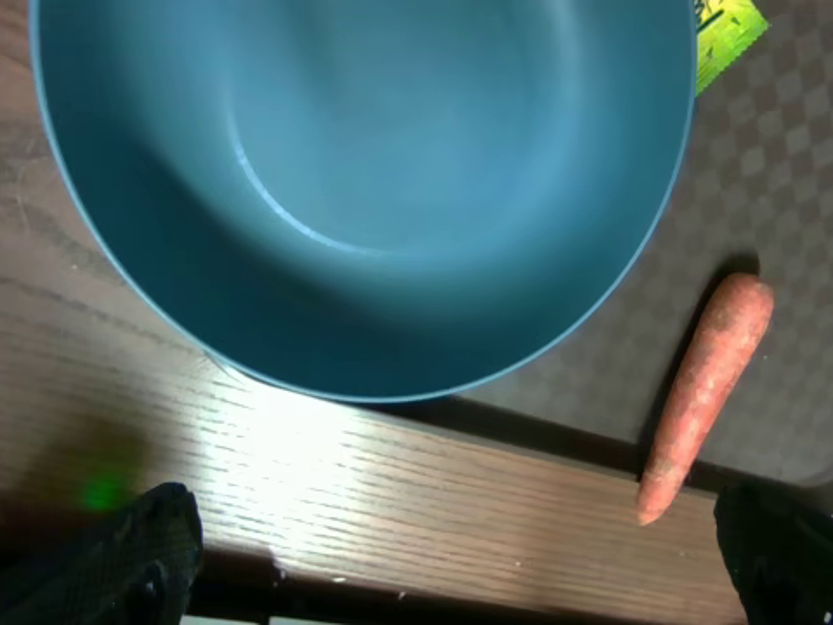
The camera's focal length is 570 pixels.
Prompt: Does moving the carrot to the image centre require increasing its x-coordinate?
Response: no

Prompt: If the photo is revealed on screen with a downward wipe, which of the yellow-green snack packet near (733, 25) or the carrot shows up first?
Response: the yellow-green snack packet

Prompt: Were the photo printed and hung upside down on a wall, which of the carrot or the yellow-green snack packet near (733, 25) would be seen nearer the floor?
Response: the yellow-green snack packet

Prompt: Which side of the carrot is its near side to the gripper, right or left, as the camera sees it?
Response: left

